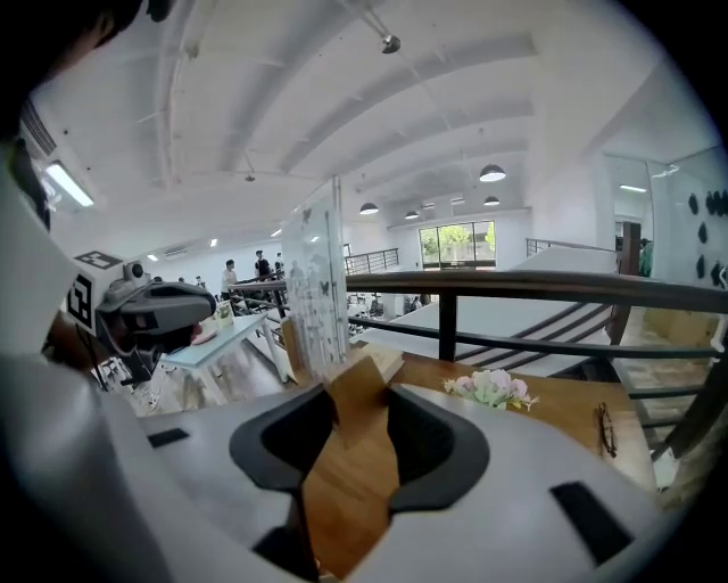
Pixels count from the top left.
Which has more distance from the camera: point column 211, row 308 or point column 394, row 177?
point column 394, row 177
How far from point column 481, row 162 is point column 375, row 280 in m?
about 5.64 m
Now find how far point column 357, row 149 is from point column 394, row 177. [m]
about 1.53 m
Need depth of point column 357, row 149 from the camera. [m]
about 3.40 m
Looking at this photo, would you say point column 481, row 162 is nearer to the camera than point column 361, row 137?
no
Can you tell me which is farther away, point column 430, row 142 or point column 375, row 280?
point column 430, row 142
